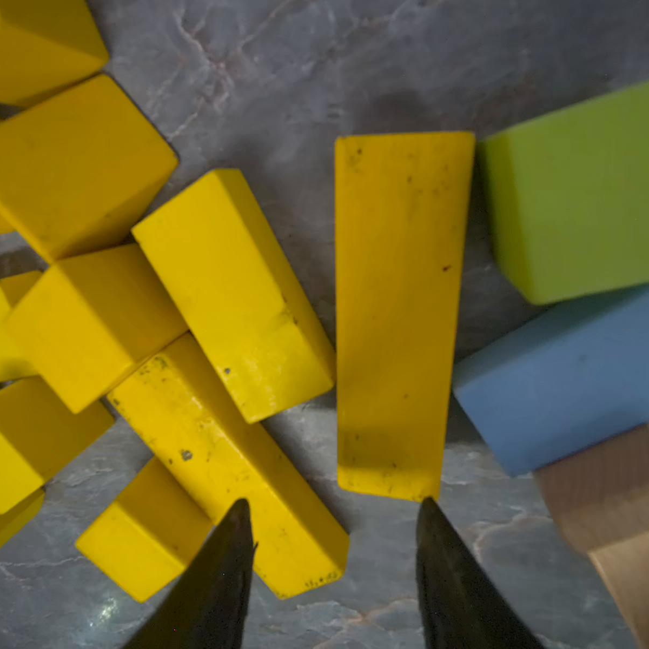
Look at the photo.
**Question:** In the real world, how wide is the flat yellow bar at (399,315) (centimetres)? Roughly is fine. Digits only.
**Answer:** 3

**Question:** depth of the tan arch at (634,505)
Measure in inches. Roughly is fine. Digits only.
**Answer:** 3

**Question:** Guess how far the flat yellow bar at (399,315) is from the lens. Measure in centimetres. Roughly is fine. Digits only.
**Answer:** 9

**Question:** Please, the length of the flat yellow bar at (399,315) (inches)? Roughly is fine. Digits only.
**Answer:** 4

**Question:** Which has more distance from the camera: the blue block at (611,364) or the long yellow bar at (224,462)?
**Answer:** long yellow bar

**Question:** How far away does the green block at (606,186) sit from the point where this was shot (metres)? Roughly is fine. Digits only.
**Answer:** 0.06

